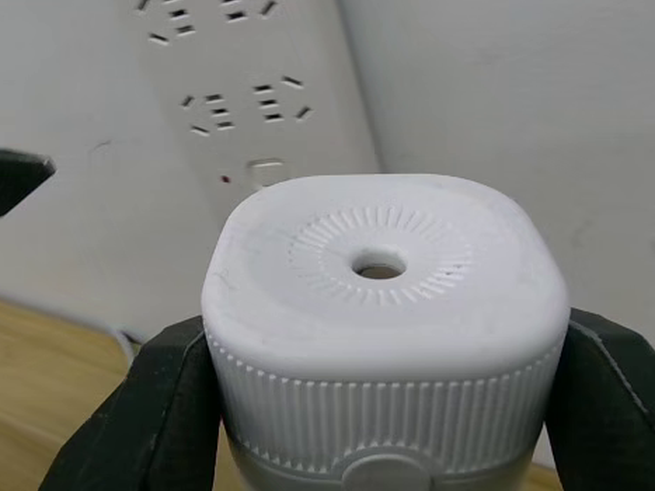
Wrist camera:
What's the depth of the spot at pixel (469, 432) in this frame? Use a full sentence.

The spot at pixel (469, 432) lies at roughly 7.3 centimeters from the camera.

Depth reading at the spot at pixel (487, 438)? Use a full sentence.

The photo places the spot at pixel (487, 438) at a depth of 7.5 centimeters.

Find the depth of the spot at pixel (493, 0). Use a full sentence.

The depth at the spot at pixel (493, 0) is 20.8 centimeters.

